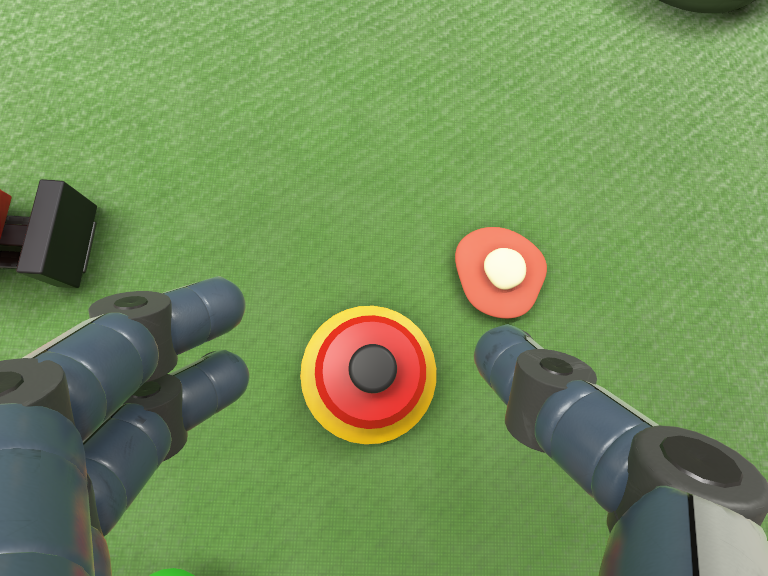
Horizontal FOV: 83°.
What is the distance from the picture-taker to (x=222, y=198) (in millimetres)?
418

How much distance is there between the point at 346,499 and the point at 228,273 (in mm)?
224

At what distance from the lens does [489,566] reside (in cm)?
36.0

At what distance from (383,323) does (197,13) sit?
397 millimetres

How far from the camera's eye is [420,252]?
0.420 m

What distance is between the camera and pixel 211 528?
352 millimetres

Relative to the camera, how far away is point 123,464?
8.7cm

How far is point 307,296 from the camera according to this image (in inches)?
15.83

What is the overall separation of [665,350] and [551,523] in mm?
194

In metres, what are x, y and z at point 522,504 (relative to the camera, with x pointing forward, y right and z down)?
(0.373, 0.119, 0.186)

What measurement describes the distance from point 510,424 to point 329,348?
0.802ft

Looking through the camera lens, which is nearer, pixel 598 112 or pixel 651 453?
pixel 651 453

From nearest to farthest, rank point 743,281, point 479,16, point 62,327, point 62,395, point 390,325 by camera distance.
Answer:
point 62,395 < point 390,325 < point 62,327 < point 743,281 < point 479,16

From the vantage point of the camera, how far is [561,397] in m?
0.095

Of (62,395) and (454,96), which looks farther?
(454,96)

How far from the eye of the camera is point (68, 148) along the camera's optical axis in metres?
0.419

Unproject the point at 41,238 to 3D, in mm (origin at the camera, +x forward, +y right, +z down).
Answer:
(343, -271, -39)

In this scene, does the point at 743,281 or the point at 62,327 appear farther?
the point at 743,281

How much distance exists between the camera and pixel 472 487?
373 mm

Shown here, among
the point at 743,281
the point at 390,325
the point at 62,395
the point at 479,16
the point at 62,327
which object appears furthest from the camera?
the point at 479,16

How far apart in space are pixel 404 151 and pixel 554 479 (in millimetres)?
339

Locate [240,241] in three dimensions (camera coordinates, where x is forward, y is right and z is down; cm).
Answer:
(41.0, -13.5, -4.4)

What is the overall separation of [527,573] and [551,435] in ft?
1.135
